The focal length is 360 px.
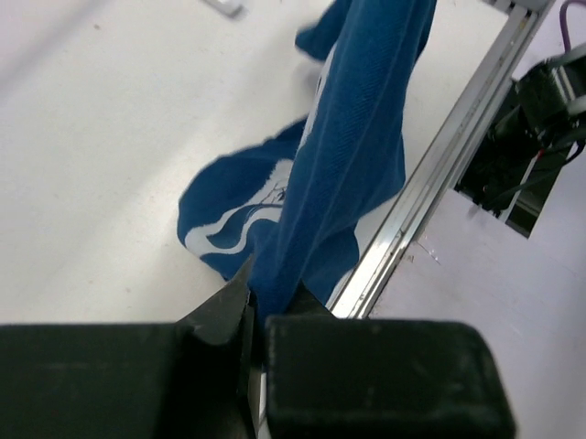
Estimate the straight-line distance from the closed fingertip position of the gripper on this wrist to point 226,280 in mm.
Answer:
284

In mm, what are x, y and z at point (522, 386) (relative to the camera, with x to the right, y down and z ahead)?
(276, 191, 414)

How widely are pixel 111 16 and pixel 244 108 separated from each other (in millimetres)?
241

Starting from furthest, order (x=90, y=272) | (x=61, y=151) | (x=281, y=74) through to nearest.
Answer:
(x=281, y=74) → (x=61, y=151) → (x=90, y=272)

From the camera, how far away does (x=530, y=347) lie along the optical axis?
427 millimetres

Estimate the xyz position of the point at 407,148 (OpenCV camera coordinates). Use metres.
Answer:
(0.165, -0.101, 0.485)

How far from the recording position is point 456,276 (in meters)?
0.442

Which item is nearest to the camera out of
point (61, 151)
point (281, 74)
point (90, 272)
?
point (90, 272)

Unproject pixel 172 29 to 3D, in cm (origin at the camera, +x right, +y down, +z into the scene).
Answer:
(-16.3, -27.7, 51.0)

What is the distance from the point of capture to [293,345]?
3.6 cm

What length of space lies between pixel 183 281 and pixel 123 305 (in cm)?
7.2

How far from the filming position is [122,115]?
0.471 meters

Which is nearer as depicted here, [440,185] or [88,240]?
[88,240]

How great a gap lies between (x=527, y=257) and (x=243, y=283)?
475 millimetres

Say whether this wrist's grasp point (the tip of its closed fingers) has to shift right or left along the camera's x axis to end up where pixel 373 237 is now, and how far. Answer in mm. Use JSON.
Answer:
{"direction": "right", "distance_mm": 114}

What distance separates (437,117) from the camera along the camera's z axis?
50.0 cm

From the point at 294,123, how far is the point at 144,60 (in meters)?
0.228

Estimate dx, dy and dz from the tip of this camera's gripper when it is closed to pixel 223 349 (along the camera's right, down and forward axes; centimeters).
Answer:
(-0.4, 0.3, -9.4)

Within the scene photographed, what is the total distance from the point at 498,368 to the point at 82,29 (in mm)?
701

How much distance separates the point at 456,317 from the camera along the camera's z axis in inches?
16.89

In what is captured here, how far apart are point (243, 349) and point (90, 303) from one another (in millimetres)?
400

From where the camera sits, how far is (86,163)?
1.477 ft

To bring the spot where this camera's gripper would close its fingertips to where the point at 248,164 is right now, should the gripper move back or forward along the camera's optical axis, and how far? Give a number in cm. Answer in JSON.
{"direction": "forward", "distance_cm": 28.2}

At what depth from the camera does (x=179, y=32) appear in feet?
1.672

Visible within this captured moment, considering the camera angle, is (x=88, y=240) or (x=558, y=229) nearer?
(x=88, y=240)

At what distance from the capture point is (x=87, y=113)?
1.534ft

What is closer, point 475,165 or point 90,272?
point 90,272
